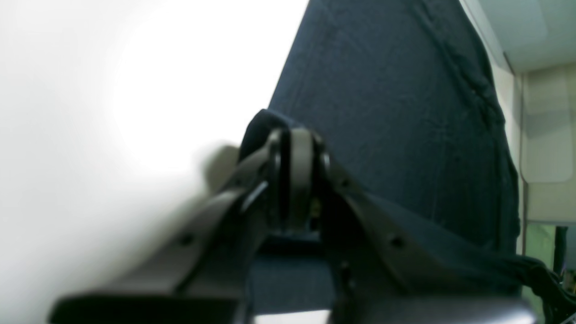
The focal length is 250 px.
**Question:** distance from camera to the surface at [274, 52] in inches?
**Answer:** 7.7 inches.

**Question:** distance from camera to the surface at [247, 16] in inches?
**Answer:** 7.3 inches.

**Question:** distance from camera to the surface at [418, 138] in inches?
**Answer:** 12.3 inches.

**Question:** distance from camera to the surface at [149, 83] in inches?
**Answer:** 5.9 inches.

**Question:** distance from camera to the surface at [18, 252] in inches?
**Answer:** 4.6 inches.

